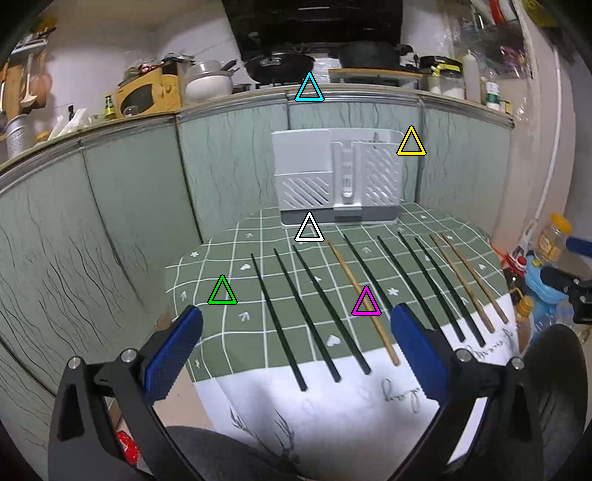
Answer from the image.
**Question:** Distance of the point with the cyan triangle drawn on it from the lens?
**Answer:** The estimated depth of the point with the cyan triangle drawn on it from the camera is 607 millimeters.

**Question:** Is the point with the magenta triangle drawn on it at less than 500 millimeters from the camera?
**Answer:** yes

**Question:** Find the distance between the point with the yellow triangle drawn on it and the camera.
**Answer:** Looking through the camera, the point with the yellow triangle drawn on it is about 637 millimeters away.

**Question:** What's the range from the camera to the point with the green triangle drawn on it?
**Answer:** Along the camera's viewing axis, the point with the green triangle drawn on it is 302 millimeters out.

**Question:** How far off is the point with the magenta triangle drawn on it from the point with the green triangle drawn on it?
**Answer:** Measured point to point, the point with the green triangle drawn on it and the point with the magenta triangle drawn on it are 192 millimeters apart.

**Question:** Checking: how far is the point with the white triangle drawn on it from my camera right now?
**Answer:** The camera depth at the point with the white triangle drawn on it is 438 millimeters.

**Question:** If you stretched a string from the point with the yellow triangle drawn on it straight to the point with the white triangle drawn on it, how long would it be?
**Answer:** distance from the point with the yellow triangle drawn on it to the point with the white triangle drawn on it is roughly 522 millimeters

